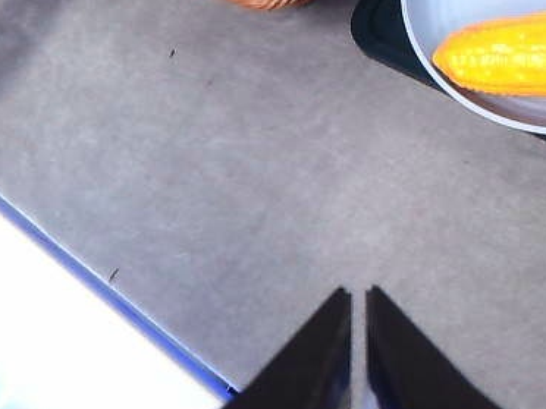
**Question:** Depth to point 85,299, please. Round it.
**Answer:** Around 0.45m

**Question:** i need the depth for point 395,169
Round it.
**Answer:** Around 0.38m

**Question:** Of point 297,367 and point 97,261, which is a longer way from the camera?
**Answer:** Point 97,261

**Question:** ok so point 317,408 and point 355,52, which one is further away from the camera in this shot
**Answer:** Point 355,52

